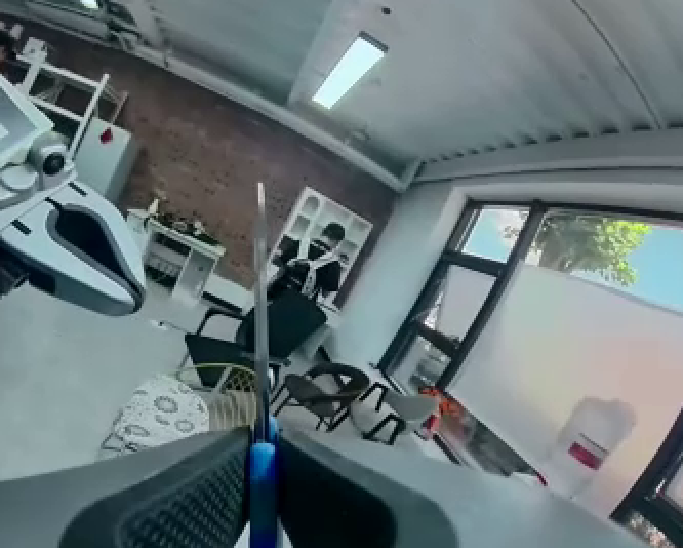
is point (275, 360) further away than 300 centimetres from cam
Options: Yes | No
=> No
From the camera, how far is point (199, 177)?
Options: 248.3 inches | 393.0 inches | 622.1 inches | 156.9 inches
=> 156.9 inches
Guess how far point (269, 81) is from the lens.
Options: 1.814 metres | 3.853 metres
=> 3.853 metres
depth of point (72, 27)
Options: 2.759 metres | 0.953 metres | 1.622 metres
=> 2.759 metres
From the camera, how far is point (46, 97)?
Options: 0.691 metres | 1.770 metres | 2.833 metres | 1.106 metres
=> 2.833 metres
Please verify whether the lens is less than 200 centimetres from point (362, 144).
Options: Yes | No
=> No
